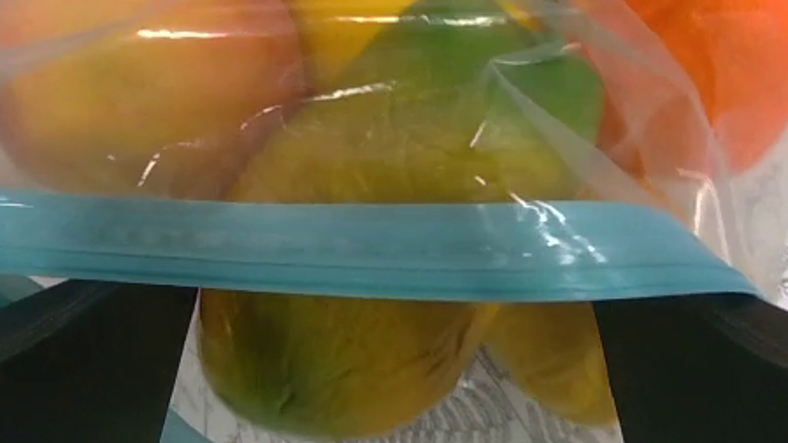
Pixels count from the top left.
Question: Taking the pale blue zip strip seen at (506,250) as the reference, is the speckled pale yellow fruit seen at (544,341) farther or closer from the camera's point of view?
Answer: farther

Question: Moving the pale blue zip strip toward the speckled pale yellow fruit seen at (544,341): up or down, as seen in the picture?
Answer: down

Question: The speckled pale yellow fruit seen at (544,341) to the right of fingertips?
Answer: yes

Question: Looking at the picture, are the fingertips to the right or to the left of the pale blue zip strip?
Answer: left

